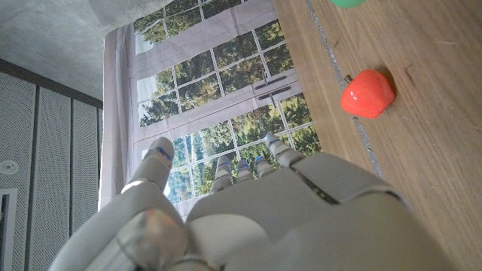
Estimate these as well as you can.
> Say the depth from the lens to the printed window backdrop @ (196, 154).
about 66 cm
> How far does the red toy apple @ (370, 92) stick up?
about 5 cm
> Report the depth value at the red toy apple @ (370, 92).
about 22 cm
